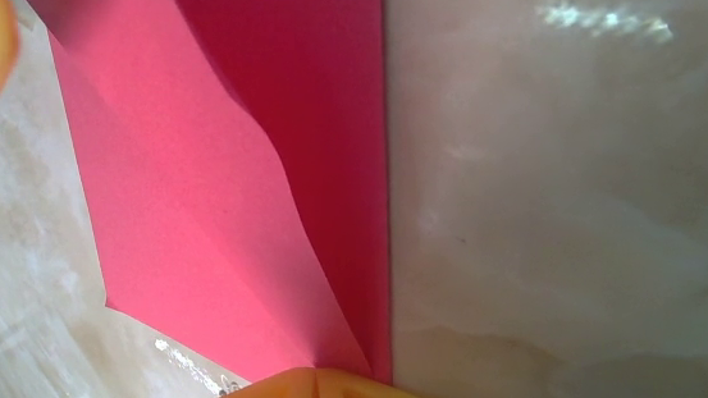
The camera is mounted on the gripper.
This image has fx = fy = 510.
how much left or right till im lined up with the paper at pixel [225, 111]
0.6 inches left.
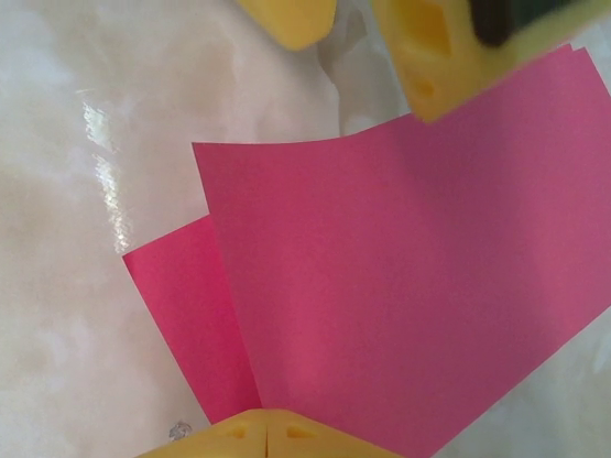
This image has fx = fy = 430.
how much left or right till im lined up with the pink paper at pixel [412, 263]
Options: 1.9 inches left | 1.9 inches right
1.9 inches right
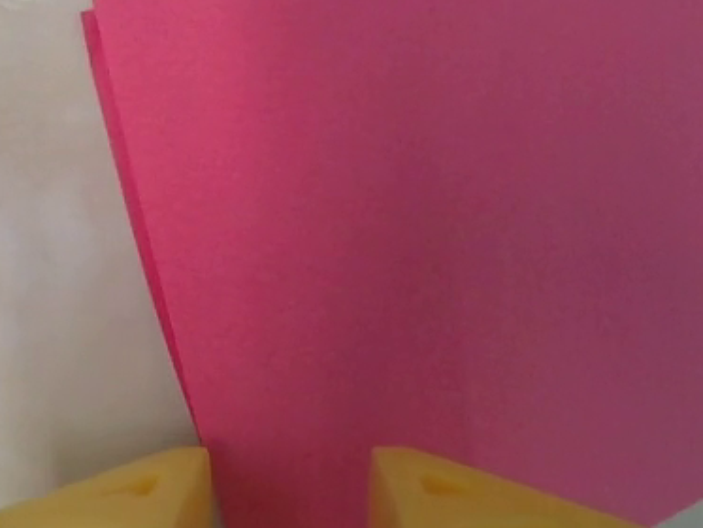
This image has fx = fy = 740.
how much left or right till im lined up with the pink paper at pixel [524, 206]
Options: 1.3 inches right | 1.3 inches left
1.3 inches right
